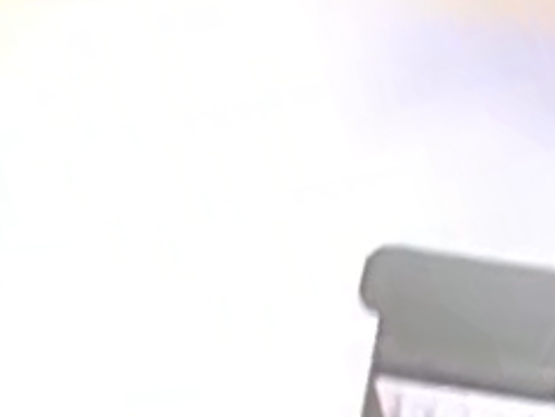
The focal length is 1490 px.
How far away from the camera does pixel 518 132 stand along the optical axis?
49.3 cm

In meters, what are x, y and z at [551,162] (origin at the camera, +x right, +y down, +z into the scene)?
(0.089, -0.015, 0.481)

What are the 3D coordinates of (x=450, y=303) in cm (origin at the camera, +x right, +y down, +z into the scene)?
(4.7, 2.6, 40.8)

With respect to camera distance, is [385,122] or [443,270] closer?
[443,270]

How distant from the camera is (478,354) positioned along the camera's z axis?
42.2cm

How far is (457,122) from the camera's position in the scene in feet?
1.64

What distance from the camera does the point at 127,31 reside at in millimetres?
542

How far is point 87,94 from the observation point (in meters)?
0.53

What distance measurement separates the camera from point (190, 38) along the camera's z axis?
536 millimetres

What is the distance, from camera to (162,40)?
21.12 inches

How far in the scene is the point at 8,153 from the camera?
0.54 meters

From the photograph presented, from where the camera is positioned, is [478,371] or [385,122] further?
[385,122]

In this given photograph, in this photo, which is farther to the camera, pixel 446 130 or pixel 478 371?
pixel 446 130

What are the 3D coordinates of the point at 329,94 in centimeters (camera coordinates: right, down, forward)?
(1.8, -3.9, 51.0)

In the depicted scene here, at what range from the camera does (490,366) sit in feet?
1.39

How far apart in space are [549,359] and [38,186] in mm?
197

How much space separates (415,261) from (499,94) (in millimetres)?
128

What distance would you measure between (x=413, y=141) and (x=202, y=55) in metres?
0.09

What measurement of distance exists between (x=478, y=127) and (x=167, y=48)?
0.384 feet

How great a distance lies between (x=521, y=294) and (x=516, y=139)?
0.10 m

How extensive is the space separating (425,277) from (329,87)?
0.13 meters
